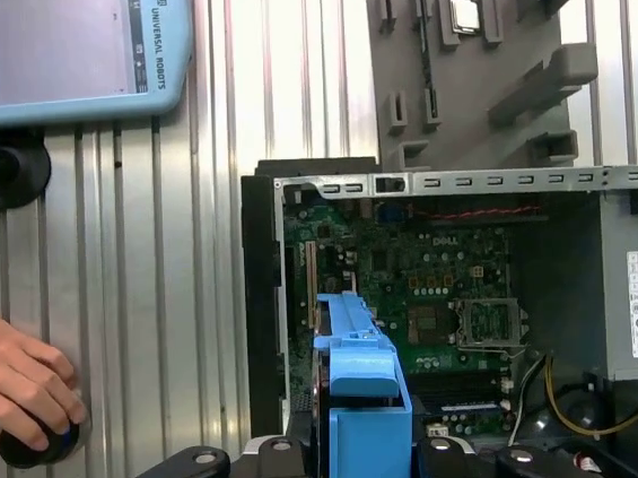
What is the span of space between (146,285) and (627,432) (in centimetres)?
50.0

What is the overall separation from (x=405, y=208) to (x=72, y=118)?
1.106 feet

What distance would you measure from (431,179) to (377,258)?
0.543ft

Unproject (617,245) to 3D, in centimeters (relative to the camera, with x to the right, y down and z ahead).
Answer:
(21.8, 0.5, 32.3)

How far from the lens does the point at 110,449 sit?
0.46 m

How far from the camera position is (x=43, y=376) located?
1.332 ft

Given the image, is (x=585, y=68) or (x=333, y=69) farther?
(x=333, y=69)

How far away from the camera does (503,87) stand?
0.48m

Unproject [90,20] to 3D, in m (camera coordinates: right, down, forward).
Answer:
(-0.225, -0.215, 0.442)

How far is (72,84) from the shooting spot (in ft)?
1.45

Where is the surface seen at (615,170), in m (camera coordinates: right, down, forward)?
(0.209, -0.048, 0.311)

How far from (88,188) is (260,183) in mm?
265

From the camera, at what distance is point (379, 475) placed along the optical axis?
11.5cm

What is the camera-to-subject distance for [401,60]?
0.48 m

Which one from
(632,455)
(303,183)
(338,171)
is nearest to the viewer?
(303,183)

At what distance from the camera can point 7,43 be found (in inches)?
17.38

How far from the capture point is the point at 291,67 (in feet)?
1.58

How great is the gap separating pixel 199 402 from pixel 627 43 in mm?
614

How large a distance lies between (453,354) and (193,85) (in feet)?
1.28

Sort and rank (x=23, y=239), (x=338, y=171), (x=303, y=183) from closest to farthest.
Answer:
(x=303, y=183)
(x=338, y=171)
(x=23, y=239)

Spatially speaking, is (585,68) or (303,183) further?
(585,68)

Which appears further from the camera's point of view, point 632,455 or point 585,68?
point 632,455

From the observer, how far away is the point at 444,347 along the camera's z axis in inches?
17.95
